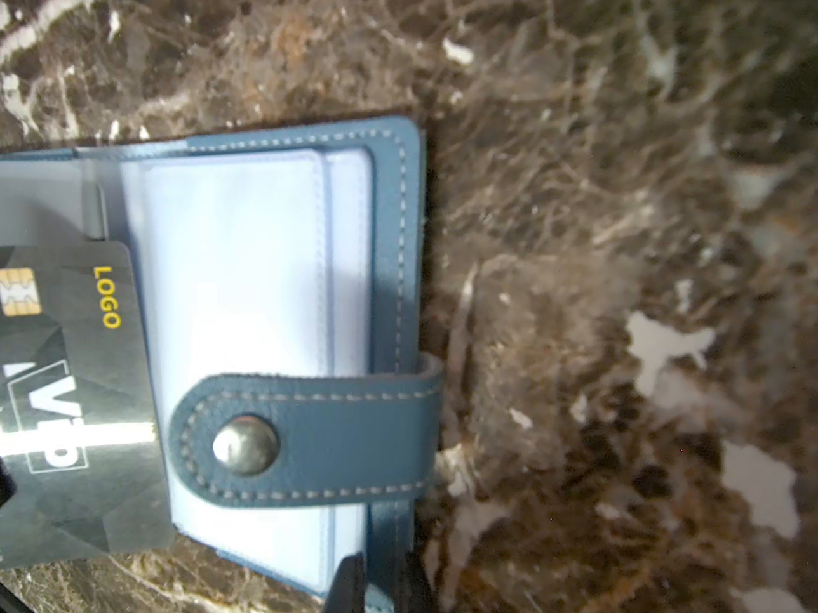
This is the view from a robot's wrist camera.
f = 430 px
If the camera pans right, will the black VIP credit card at (21, 323) drift toward the middle of the frame?
Answer: no
In which direction, right or left, would the black VIP credit card at (21, 323) travel across the frame if it were taken away from the middle?
Answer: left
